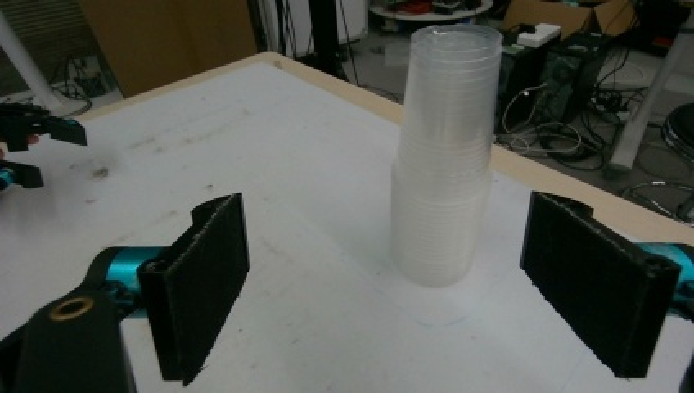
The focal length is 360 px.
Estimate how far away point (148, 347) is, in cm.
26.5
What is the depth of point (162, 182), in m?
0.421
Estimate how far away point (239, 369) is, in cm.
25.0
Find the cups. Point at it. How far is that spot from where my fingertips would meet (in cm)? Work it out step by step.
Where the fingertips would meet: pixel (374, 216), depth ≈ 11.2 cm
Cups: pixel (446, 164), depth ≈ 21.7 cm
Ahead = object depth - fingertip depth = 21.7 - 11.2 = 10.5 cm
Right of the fingertips ≈ 5.2 cm
Down from the fingertips ≈ -2.6 cm
Straight-line distance = √(ahead² + right² + down²) = √(10.5² + 5.2² + (-2.6)²) = 12.0 cm
